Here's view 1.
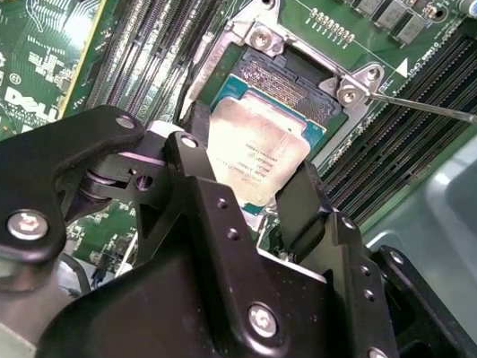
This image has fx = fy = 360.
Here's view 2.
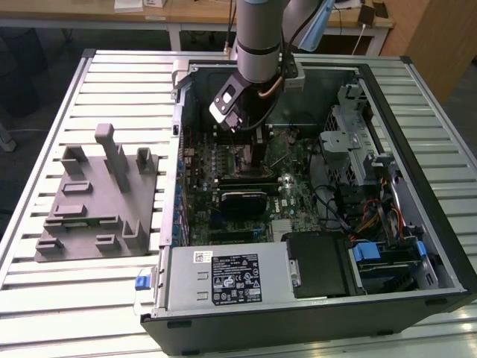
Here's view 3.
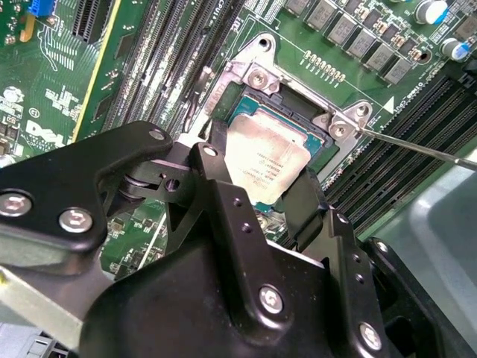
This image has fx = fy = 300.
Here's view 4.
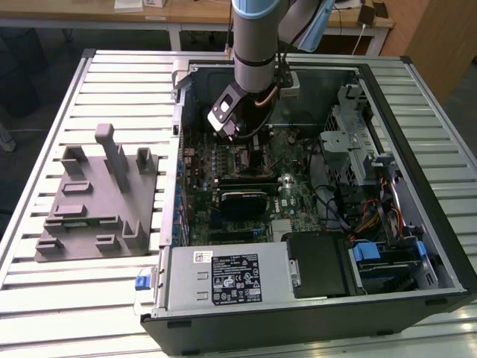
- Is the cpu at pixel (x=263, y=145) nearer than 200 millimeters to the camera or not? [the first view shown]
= yes
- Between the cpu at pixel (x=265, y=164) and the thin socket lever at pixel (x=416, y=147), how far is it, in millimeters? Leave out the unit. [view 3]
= 66
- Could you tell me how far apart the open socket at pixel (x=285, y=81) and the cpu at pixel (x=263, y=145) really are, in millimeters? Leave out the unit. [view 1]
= 32
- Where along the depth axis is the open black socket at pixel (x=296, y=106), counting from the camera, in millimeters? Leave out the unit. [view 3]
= 142
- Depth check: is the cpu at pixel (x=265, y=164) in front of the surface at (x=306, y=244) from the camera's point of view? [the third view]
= no
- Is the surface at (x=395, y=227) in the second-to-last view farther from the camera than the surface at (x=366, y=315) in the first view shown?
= yes
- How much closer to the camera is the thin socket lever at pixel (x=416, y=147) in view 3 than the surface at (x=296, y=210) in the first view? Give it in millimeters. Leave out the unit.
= 30
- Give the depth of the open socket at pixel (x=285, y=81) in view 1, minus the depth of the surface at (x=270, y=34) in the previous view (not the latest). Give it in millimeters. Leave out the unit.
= 33
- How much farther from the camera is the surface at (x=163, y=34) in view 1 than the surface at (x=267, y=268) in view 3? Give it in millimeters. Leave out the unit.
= 76
